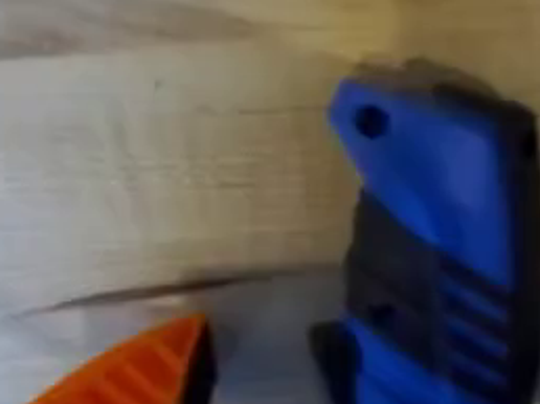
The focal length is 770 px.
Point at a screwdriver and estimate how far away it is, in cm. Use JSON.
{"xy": [434, 264], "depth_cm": 18.3}
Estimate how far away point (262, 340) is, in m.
0.207
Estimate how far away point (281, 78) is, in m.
0.180
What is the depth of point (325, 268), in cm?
20.0
